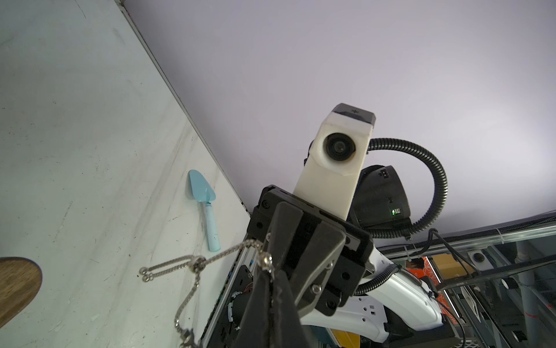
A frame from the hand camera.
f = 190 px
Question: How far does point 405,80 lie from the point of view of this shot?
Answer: 0.473 m.

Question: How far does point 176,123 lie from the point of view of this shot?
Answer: 0.512 m.

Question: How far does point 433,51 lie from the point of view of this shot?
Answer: 0.438 m.

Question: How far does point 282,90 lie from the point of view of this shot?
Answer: 0.540 m.

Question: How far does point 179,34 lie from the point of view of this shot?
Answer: 0.531 m.

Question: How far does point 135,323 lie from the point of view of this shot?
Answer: 0.302 m.

